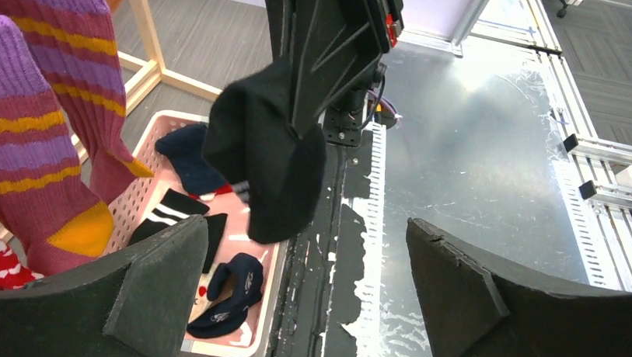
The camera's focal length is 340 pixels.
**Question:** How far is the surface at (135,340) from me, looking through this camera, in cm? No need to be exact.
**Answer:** 9 centimeters

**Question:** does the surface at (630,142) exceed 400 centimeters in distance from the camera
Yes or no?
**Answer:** no

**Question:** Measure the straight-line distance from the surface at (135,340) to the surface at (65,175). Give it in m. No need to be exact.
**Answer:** 0.20 meters

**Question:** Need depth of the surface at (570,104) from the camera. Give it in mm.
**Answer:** 769 millimeters

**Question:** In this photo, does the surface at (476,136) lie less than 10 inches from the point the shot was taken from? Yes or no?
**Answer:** no

